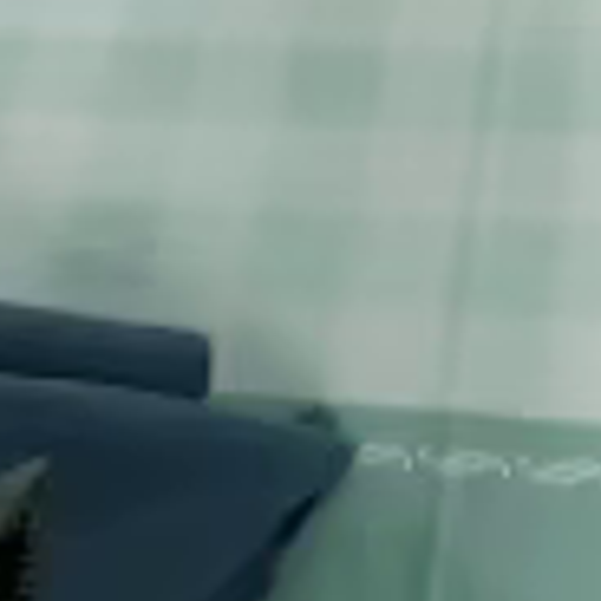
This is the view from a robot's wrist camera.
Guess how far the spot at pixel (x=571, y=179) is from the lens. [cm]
57.9
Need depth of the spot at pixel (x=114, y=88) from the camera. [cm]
65.0
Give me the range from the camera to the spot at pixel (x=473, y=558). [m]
0.522
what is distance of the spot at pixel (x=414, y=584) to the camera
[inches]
20.6
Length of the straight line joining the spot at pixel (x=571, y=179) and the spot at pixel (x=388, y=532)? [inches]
6.1
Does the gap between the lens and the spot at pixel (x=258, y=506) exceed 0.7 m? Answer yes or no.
No
